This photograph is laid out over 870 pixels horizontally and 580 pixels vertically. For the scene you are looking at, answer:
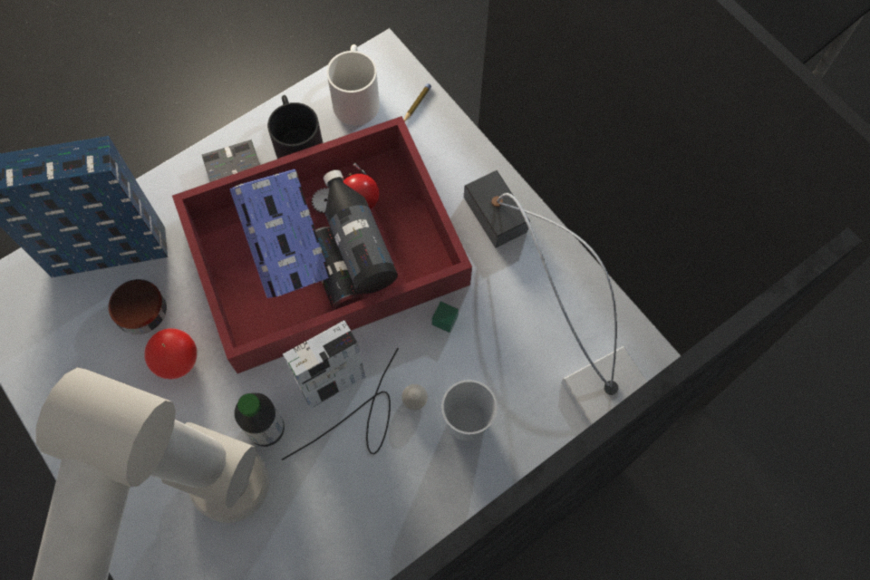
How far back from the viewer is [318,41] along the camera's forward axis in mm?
2531

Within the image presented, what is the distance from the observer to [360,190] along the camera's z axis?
1.457 metres

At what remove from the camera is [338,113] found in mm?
1571

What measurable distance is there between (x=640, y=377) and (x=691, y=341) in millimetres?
618

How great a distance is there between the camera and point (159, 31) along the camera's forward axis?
254.2 centimetres

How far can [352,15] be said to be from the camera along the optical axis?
2.565 metres

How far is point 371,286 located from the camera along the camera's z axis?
1.390 meters

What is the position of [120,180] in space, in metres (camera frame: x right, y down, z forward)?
(-0.444, -0.154, 1.260)

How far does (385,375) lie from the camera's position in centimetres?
140.9

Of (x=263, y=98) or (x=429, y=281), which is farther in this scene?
(x=263, y=98)

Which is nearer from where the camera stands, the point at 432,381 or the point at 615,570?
the point at 432,381

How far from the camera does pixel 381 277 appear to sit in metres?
1.376

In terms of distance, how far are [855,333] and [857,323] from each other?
0.028m

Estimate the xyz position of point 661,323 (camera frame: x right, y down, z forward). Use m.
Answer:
(0.513, 0.077, 2.031)

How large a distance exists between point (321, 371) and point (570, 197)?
96.7 cm

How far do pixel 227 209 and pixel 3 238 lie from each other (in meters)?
1.082

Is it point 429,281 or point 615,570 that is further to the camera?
point 615,570

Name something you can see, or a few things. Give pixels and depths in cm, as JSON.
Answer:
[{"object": "box", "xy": [280, 233], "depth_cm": 137.3}, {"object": "block", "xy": [445, 316], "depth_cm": 141.3}]
